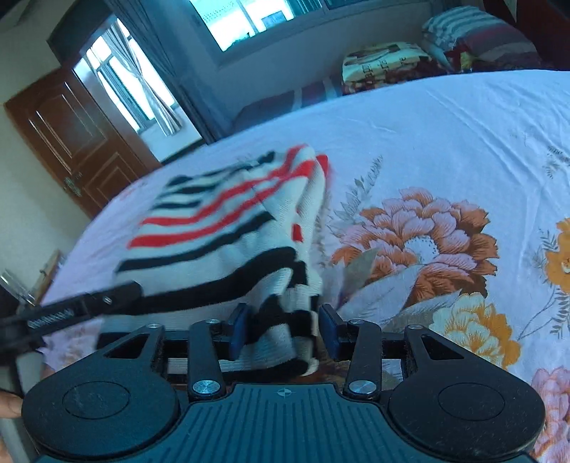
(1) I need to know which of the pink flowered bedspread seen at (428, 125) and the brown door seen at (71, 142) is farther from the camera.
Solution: brown door
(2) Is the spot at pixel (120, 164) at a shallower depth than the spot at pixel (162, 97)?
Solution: Yes.
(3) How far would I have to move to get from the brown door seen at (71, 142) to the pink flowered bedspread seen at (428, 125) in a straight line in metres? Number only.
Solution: 2.42
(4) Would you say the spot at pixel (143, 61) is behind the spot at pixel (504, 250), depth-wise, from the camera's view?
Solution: Yes.
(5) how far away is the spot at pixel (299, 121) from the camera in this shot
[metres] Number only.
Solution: 0.44
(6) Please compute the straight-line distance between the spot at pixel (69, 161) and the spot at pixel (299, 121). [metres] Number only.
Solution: 2.13
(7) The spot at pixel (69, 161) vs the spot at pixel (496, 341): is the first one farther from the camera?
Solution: Yes.
